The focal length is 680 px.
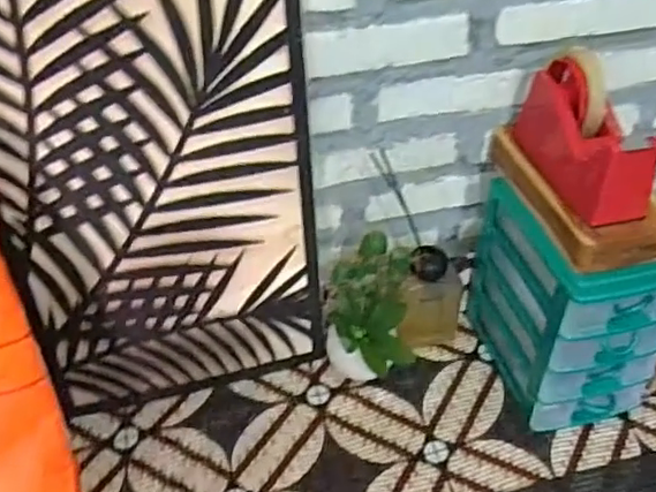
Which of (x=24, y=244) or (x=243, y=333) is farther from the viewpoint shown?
(x=243, y=333)

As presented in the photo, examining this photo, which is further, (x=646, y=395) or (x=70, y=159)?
(x=646, y=395)

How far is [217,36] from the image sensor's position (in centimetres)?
57.1

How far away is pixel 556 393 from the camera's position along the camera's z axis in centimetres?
69.9

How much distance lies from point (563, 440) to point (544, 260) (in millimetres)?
206

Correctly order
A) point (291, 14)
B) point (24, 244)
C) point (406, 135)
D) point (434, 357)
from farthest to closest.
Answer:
point (434, 357) > point (406, 135) > point (24, 244) > point (291, 14)

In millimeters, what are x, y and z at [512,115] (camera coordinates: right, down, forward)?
(196, -138, 720)

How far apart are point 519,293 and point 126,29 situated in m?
0.46

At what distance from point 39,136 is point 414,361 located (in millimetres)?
471

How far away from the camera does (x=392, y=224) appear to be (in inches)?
31.01

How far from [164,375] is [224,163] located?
0.853 ft

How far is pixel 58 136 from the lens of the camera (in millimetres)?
584

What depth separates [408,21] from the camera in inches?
24.97

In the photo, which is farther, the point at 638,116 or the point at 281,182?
the point at 638,116

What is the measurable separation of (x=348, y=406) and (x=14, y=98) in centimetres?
45.4

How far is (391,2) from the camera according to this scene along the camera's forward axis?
2.040 ft

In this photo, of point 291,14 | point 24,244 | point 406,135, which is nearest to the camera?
point 291,14

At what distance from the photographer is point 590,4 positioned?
2.212 feet

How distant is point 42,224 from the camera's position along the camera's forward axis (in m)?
0.63

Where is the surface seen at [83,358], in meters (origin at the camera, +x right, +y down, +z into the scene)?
(-0.255, 0.118, 0.715)

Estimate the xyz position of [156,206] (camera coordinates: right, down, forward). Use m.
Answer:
(-0.162, -0.037, 0.646)

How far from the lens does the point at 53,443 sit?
620 millimetres

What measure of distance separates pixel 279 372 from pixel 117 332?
0.623 feet
